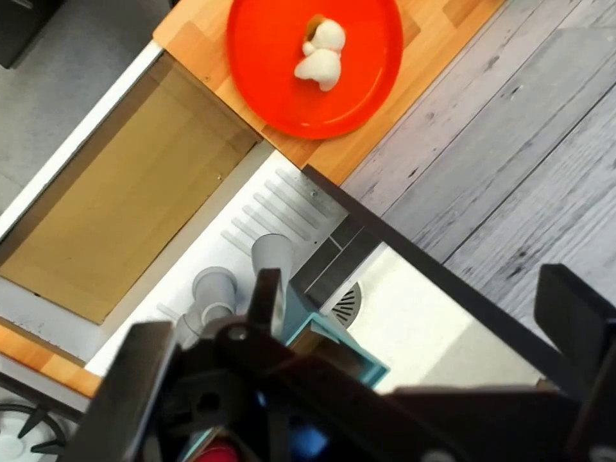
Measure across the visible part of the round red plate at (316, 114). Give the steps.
Real size ≈ 16.6 cm
Opposite edges: (231, 69), (398, 69)
Size in the image = 398 - 231 = 167 px
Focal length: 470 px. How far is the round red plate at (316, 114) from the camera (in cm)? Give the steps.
Distance = focal length * real size / size in the image = 470 * 16.6 / 167 = 46.7 cm
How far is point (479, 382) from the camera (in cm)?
137.2
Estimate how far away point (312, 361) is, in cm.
9.6
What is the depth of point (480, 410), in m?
0.091
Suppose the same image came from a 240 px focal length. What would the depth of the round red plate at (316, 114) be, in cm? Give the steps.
Distance = focal length * real size / size in the image = 240 * 16.6 / 167 = 23.9 cm
